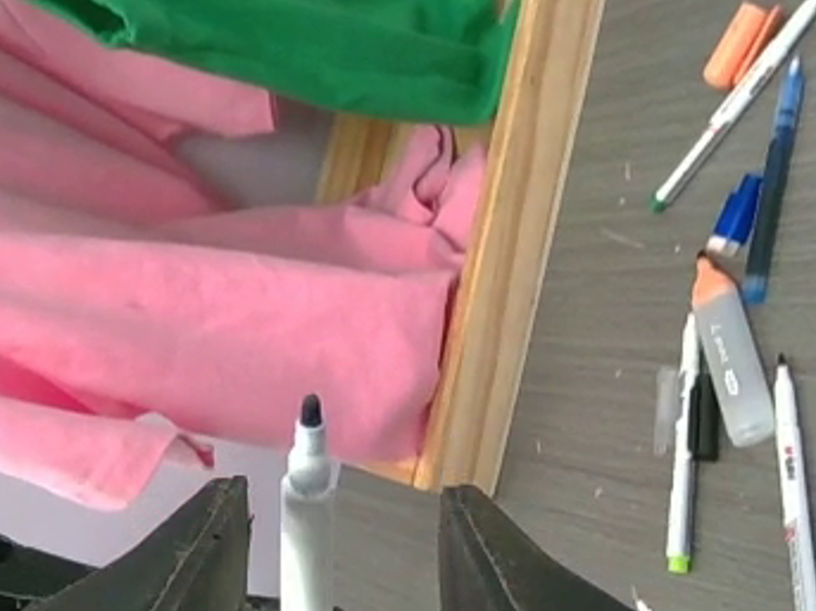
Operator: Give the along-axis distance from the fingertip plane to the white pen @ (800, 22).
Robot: roughly 33.8 centimeters
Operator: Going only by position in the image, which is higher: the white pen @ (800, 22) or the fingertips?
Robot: the white pen @ (800, 22)
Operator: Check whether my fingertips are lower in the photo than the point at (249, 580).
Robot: nope
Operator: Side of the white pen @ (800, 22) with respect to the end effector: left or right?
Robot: right
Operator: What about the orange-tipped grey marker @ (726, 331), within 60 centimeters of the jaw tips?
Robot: yep
